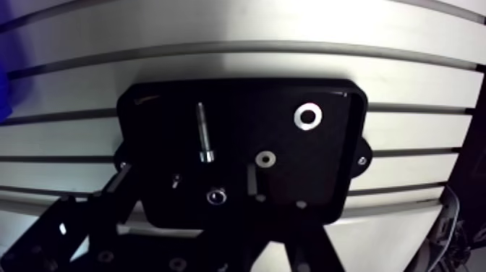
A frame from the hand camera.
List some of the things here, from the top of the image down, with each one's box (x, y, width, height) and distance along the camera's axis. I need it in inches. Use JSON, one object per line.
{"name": "silver metal bolt", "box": [196, 102, 19, 61], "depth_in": 9.0}
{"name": "silver metal washer", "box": [294, 103, 29, 28], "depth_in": 8.6}
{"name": "small metal screw", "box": [98, 250, 16, 13], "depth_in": 3.2}

